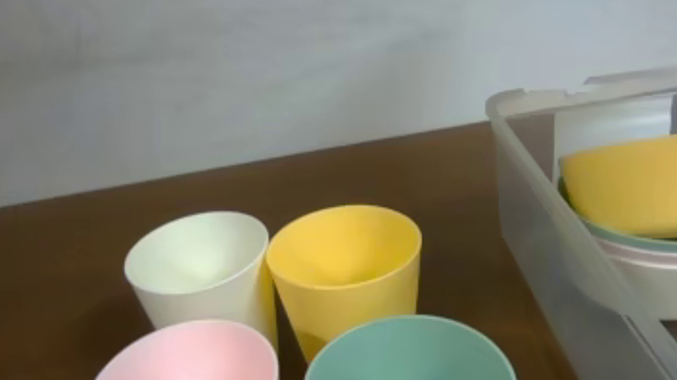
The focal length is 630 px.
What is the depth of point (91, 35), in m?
0.53
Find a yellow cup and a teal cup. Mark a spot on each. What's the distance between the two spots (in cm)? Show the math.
Yellow cup: at (348, 248), depth ≈ 34.6 cm
Teal cup: at (411, 379), depth ≈ 26.8 cm
Offset in the image plane ≈ 6.6 cm
Depth offset = 34.6 - 26.8 = 7.8 cm
Total distance = √(offset in the image plane² + depth offset²) = √(6.6² + 7.8²) = 10.2 cm
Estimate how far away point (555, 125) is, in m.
0.41
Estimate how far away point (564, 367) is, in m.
0.34
